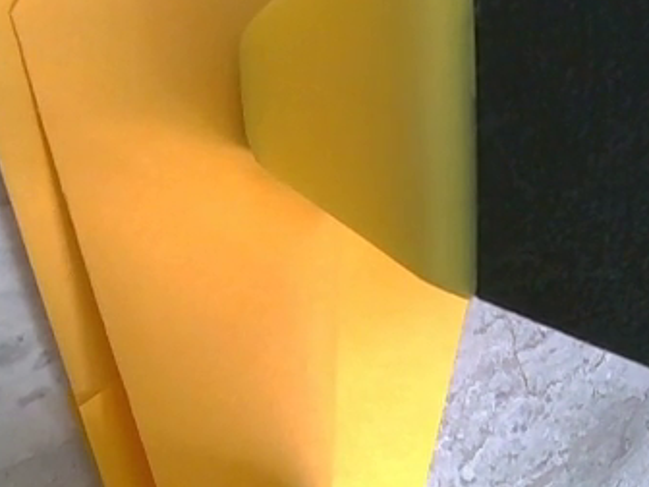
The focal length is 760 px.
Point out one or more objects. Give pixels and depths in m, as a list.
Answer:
- paper (178, 205): 0.091 m

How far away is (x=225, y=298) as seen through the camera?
0.311ft

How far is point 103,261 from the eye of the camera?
8.6 cm

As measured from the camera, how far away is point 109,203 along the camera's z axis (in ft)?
0.28

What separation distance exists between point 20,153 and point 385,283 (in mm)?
58

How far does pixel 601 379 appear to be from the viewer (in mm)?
178

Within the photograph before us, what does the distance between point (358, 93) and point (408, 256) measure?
15 millimetres

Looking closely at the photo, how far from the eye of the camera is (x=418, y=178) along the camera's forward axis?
61mm

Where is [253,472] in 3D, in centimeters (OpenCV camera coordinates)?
(-0.9, 3.0, 9.8)

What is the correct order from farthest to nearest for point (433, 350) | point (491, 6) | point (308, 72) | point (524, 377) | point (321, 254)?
point (524, 377)
point (433, 350)
point (321, 254)
point (308, 72)
point (491, 6)

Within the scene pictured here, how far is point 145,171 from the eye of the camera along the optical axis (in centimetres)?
8.8

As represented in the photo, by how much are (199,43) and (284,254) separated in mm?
29

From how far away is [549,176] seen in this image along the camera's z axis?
0.184ft

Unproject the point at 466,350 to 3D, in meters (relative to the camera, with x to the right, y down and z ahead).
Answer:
(0.026, 0.020, 0.140)

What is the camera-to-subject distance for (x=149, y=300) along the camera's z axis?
89 mm

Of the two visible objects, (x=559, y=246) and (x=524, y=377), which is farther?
(x=524, y=377)

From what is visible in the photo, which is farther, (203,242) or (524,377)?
(524,377)
